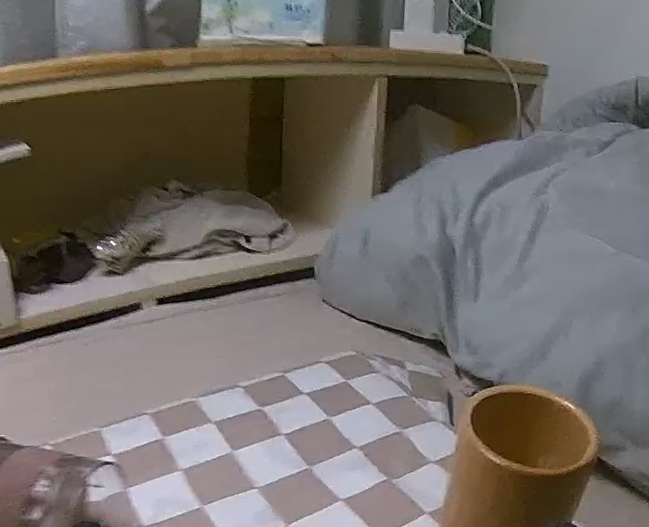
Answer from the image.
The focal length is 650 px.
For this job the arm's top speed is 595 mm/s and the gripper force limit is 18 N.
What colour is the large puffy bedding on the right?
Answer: It is a light grey-blue.
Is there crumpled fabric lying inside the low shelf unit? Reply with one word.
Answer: Yes
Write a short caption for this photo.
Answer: A checked cloth lies in front of a low shelf, with a round container and a heap of grey bedding nearby.
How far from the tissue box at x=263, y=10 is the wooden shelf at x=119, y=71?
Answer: 28.3 centimeters
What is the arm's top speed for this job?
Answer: 595 mm/s
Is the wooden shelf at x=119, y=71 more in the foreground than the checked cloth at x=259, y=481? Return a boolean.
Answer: false
